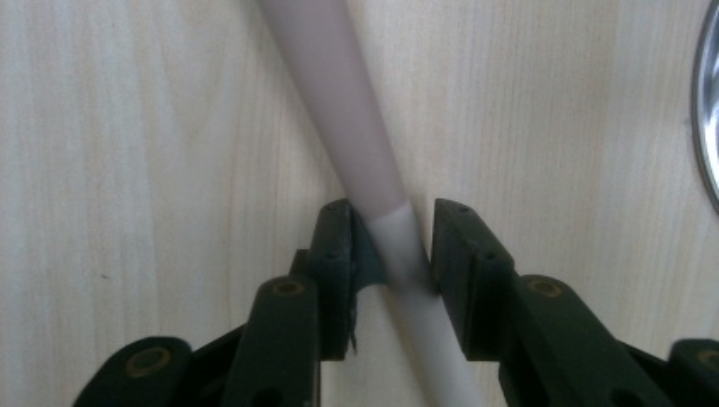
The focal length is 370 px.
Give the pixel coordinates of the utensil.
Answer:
(339, 109)

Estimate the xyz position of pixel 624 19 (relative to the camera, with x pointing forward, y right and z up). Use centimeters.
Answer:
(12.1, 8.8, 6.1)

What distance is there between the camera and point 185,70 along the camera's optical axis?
0.340 feet

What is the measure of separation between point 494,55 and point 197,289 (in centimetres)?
11.8

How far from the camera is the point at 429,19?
0.112m

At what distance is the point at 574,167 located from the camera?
12.5 centimetres

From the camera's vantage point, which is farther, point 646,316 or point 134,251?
point 646,316

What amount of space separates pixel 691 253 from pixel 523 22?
107mm

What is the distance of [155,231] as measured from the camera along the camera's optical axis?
10.8 cm

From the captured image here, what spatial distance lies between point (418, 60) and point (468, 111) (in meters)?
0.023

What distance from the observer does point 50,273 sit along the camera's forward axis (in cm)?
10.5

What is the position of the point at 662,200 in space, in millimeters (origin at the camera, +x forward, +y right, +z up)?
(132, 110, 1)

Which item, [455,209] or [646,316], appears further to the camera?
[646,316]

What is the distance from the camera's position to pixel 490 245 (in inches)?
2.88

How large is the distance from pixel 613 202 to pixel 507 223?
1.59 inches

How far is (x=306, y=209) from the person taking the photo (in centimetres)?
11.4

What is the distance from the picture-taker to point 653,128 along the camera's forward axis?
0.419 feet
